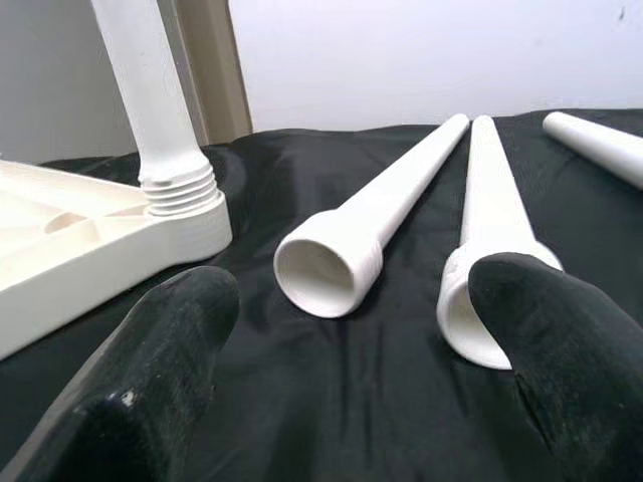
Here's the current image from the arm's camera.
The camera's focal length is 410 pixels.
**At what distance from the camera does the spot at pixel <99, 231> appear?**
10.4in

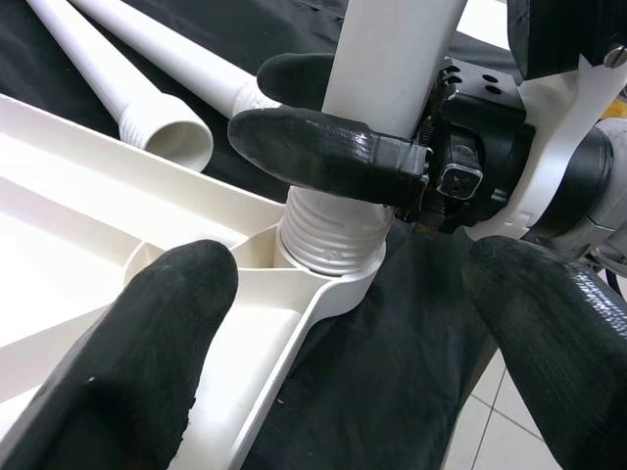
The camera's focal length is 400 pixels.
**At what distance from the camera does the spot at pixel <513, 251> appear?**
3.4in

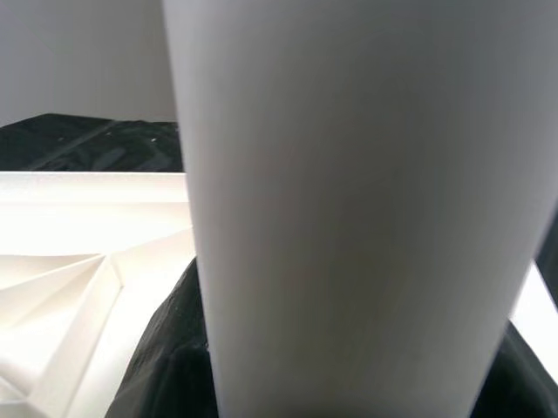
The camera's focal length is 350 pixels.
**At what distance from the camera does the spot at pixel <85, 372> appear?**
6.2in

